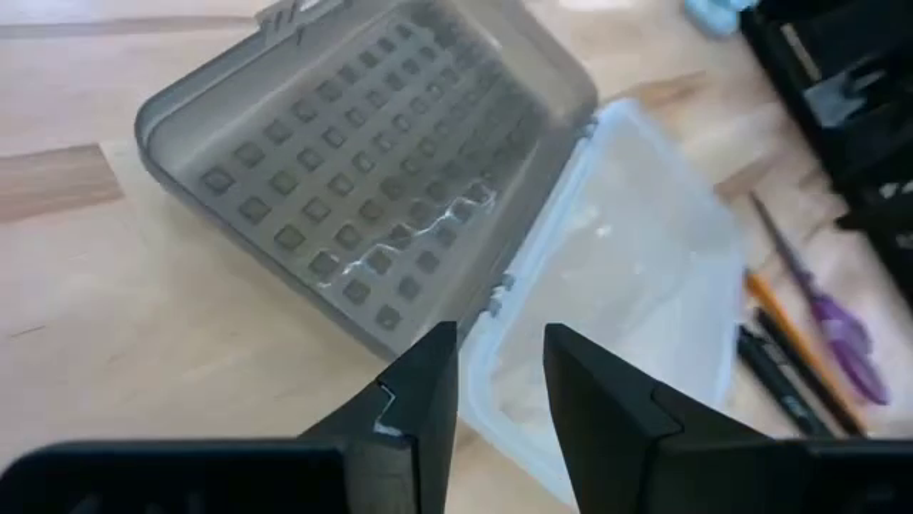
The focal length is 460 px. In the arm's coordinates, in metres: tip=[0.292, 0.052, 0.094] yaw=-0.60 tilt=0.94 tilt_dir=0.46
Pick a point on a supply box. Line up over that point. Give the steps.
Supply box: pixel (385, 170)
Spot straight below the gripper: (347, 399)
Offset right in the image ≈ 0.006 m
Offset up in the image ≈ 0.110 m
Image right, in the arm's axes = (cos(yaw), sin(yaw)) = (cos(-0.60), sin(-0.60)) = (0.825, -0.565)
Image up, in the arm's axes = (-sin(yaw), cos(yaw)) = (0.565, 0.825)
Move = offset right * image right + offset up * image up = 0.006 * (0.825, -0.565) + 0.110 * (0.565, 0.825) = (0.067, 0.087) m
Goal = tip + move = (0.292, 0.052) + (0.067, 0.087) = (0.359, 0.139) m
Distance to move = sqrt(0.067^2 + 0.087^2) = 0.110 m
Lined up already (within 0.02 m)? 0.110 >= 0.02, so no
